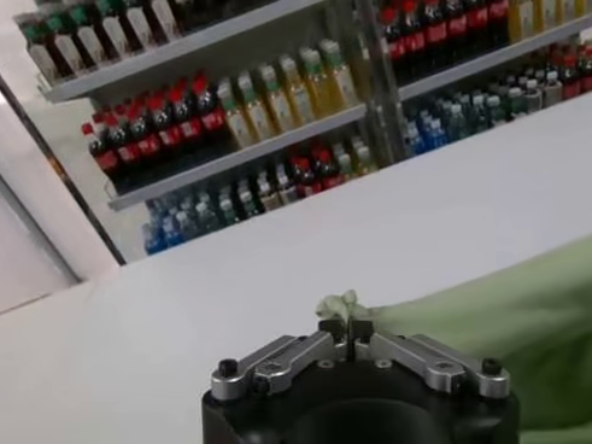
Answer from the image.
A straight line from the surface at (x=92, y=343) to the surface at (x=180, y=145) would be 0.877m long.
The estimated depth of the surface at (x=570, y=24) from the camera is 1.220m.
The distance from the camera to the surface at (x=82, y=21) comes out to 1.151m.
